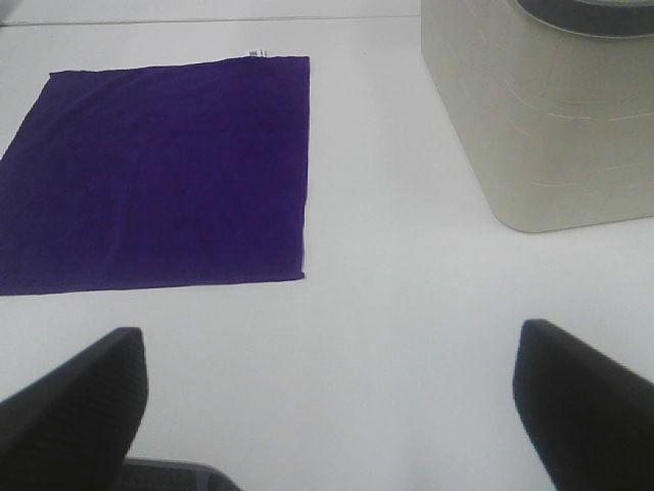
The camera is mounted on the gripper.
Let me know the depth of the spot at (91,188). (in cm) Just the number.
51.0
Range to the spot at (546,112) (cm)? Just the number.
33.0
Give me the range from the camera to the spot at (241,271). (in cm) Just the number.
43.4
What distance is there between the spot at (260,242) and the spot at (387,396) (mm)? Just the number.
175
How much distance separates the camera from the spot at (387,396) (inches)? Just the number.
14.0
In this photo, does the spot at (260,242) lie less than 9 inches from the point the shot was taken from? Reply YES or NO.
NO
